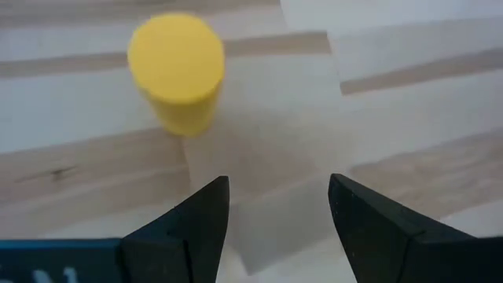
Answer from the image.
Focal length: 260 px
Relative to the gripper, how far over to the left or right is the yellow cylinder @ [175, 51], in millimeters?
left 36 mm
